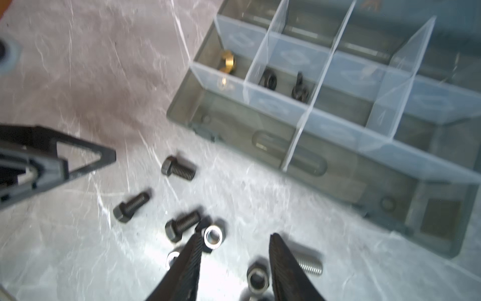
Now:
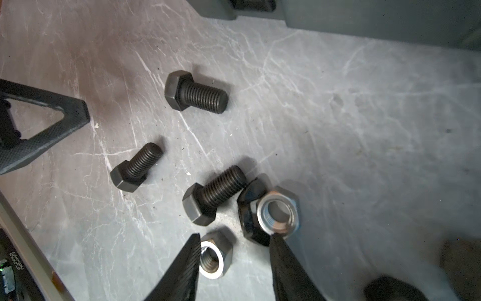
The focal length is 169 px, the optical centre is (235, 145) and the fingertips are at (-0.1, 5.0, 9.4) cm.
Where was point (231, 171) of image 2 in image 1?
[194, 213]
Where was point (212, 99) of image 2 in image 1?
[187, 174]
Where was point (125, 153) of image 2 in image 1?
[118, 195]
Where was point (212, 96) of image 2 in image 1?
[187, 173]
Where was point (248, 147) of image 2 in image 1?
[203, 200]
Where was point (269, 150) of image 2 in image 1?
[213, 202]
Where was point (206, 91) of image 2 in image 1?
[184, 170]
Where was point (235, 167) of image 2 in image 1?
[196, 210]
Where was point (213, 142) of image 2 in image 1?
[184, 195]
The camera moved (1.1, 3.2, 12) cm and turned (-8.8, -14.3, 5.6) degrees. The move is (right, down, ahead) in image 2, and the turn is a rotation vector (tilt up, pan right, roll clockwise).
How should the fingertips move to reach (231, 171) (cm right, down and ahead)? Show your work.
In image 1: (194, 213)
Lens distortion: small, but non-square pixels can throw off triangulation
Estimated depth ≈ 10.6 cm
Right of the camera = (x - centre x) * depth / focal length = (231 - 235) * 10.6 / 169 = -0.3 cm
Down from the camera = (y - centre y) * depth / focal length = (171 - 145) * 10.6 / 169 = 1.6 cm
From the fingertips = (right, down, depth) - fingertips = (-0.3, 1.6, 10.6) - (-0.1, 5.0, 9.4) = (-0.2, -3.4, 1.2) cm
Between the fingers? no
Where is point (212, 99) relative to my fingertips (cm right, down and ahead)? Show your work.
In image 1: (187, 174)
Lens distortion: small, but non-square pixels can throw off triangulation
Estimated depth ≈ 10.9 cm
Right of the camera ≈ -1.4 cm
Down from the camera ≈ -2.8 cm
From the fingertips = (right, down, depth) - fingertips = (-1.4, -2.8, 10.9) - (-0.1, 5.0, 9.4) = (-1.3, -7.8, 1.5) cm
Between the fingers? no
